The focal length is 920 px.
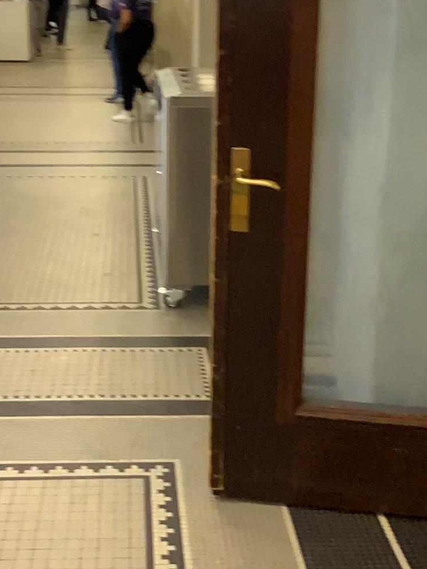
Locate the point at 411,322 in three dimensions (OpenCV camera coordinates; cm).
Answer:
(60, 11, 287)

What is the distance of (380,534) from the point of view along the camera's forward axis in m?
2.70

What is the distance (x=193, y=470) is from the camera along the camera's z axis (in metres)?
2.99

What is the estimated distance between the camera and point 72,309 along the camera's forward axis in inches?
168

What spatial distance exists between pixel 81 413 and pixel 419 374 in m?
1.20

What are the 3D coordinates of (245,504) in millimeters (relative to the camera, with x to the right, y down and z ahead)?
(95, 653, 2827)

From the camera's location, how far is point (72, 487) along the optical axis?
288 centimetres

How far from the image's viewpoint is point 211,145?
8.49 ft

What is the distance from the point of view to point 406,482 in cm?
278

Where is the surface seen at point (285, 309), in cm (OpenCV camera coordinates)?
(20, 7, 262)

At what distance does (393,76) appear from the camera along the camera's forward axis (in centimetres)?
261

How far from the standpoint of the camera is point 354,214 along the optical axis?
2.87 m

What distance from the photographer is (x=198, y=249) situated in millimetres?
3985
